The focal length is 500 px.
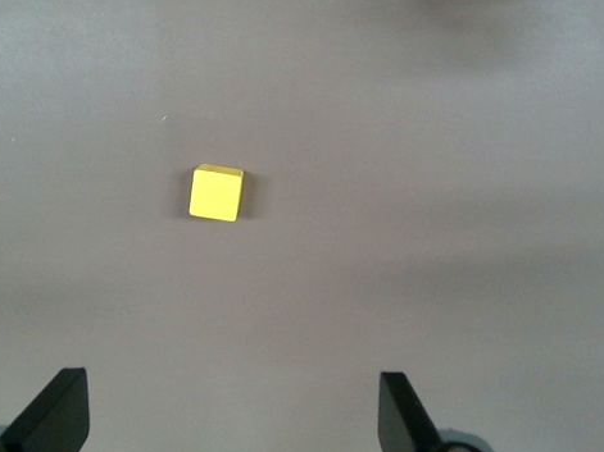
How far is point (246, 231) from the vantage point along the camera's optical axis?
0.576 meters

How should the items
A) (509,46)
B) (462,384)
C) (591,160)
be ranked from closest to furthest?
1. (509,46)
2. (591,160)
3. (462,384)

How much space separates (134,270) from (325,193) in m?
0.243

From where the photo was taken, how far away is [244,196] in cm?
56.5

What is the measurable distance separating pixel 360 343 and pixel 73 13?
500mm

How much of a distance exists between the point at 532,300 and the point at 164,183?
46.1cm

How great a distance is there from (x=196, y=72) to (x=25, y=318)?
0.363 m

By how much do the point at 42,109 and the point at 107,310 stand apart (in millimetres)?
246

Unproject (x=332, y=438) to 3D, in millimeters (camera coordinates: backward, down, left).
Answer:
(-654, 274, -39)

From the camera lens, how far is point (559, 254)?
0.607 metres

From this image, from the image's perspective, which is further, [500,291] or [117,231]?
[500,291]

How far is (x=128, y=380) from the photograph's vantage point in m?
0.616

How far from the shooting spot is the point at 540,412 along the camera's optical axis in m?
0.662

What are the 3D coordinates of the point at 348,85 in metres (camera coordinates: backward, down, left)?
(-0.540, -0.155, -0.050)

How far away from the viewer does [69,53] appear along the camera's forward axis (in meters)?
0.511

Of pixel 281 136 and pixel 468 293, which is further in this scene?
pixel 468 293

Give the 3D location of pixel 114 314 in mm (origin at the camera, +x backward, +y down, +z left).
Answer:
(-592, 107, 227)

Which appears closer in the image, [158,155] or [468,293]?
[158,155]

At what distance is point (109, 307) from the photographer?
589mm

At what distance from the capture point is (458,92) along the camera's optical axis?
0.550 m

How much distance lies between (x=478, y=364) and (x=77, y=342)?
498 millimetres

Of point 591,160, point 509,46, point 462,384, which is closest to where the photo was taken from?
point 509,46

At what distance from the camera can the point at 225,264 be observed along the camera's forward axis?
1.918ft
